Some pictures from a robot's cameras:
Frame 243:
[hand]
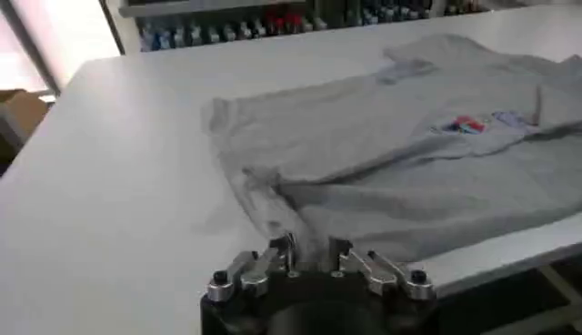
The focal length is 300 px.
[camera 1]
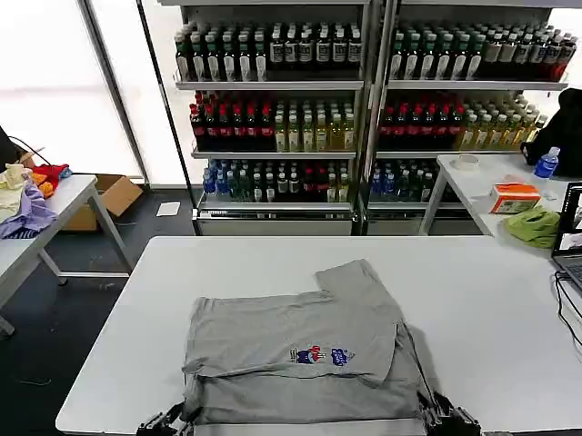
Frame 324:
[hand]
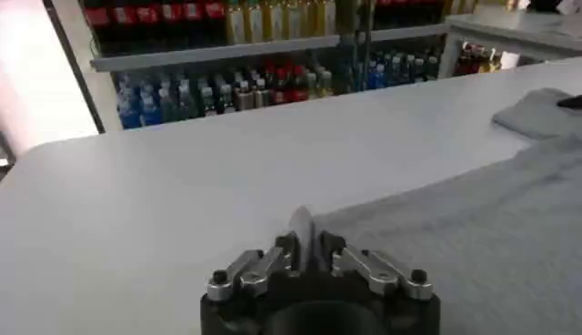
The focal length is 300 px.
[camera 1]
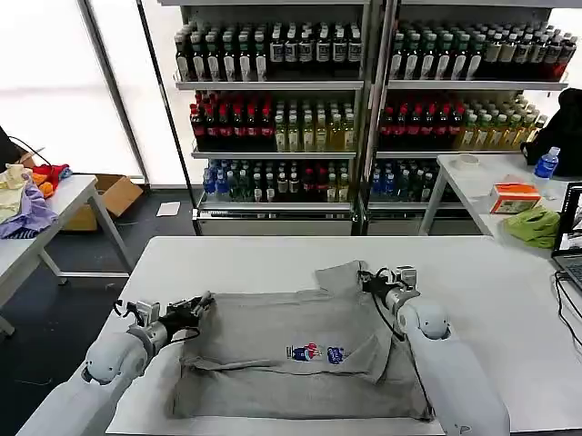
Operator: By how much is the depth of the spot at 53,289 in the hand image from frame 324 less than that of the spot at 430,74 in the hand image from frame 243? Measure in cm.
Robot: 31.0
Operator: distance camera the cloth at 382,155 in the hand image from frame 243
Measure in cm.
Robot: 32.4
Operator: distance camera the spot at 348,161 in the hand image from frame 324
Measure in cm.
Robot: 28.9
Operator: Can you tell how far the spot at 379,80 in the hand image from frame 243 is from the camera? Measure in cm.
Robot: 47.6
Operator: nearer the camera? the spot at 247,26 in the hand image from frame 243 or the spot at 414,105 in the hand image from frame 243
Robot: spot at 414,105 in the hand image from frame 243
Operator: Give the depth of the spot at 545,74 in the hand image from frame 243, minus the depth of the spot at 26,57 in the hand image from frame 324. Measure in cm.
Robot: -93.1
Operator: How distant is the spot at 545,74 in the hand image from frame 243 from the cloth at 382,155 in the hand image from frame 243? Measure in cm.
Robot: 38.5
